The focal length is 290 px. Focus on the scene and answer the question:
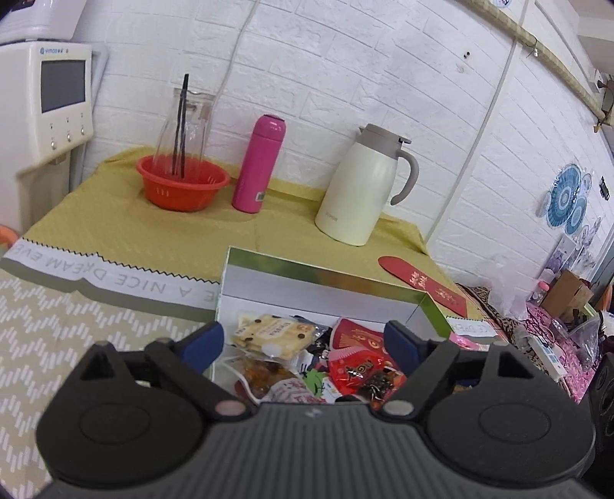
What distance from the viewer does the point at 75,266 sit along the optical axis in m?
0.252

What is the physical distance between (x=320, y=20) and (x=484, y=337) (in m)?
0.745

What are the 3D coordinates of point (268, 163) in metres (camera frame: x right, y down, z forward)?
(-0.095, -0.180, 0.535)

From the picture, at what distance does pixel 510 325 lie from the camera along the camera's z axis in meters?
0.788

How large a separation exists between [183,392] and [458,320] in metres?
0.549

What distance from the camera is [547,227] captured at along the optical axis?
37.98 inches

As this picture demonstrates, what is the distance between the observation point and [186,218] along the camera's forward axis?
45.0 centimetres

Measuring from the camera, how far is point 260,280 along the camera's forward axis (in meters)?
0.327

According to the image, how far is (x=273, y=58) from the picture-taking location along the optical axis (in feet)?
1.614

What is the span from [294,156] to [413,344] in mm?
582

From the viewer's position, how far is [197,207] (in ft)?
1.570

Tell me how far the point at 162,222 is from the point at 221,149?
0.803ft

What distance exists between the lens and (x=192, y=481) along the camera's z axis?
0.035 metres

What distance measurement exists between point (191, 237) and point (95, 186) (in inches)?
9.77

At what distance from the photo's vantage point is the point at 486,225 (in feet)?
2.842

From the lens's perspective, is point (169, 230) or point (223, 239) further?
point (223, 239)

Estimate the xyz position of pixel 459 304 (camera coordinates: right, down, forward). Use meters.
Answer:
(0.317, 0.109, 0.571)

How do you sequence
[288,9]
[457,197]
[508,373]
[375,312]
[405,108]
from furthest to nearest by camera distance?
1. [457,197]
2. [405,108]
3. [288,9]
4. [375,312]
5. [508,373]

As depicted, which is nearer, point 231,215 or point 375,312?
point 375,312

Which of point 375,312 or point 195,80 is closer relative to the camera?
point 375,312

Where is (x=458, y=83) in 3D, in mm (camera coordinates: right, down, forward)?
(374, -455, 588)

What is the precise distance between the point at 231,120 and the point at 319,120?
7.70 inches

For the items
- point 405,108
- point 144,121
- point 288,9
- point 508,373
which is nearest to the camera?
point 508,373
